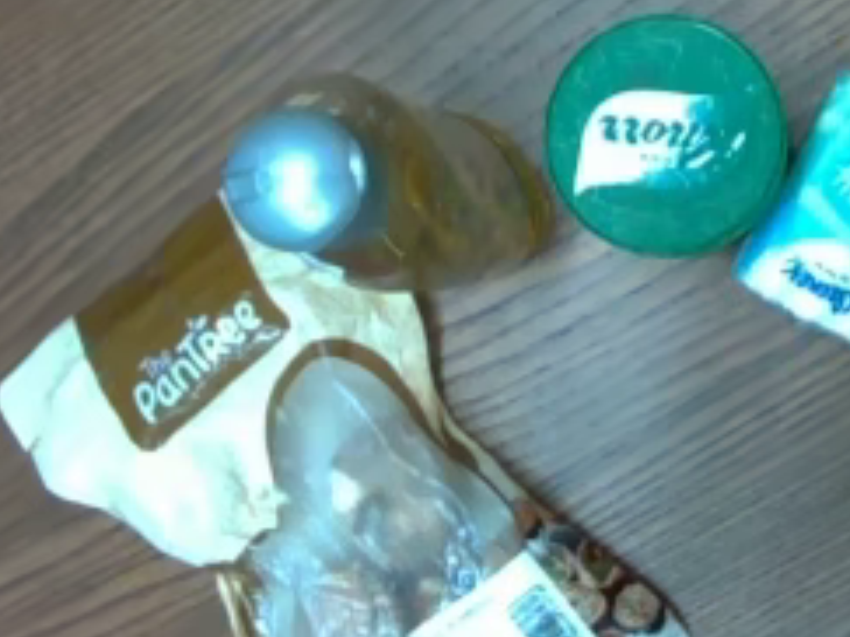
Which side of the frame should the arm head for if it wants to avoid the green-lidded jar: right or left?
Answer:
Left
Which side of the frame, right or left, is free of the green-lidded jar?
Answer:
Left
